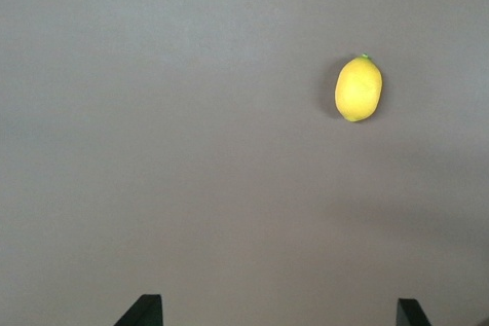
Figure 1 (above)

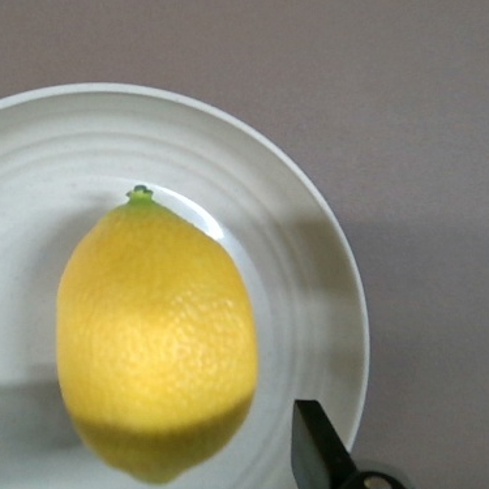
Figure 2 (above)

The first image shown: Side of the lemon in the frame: right.
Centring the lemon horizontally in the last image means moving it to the right.
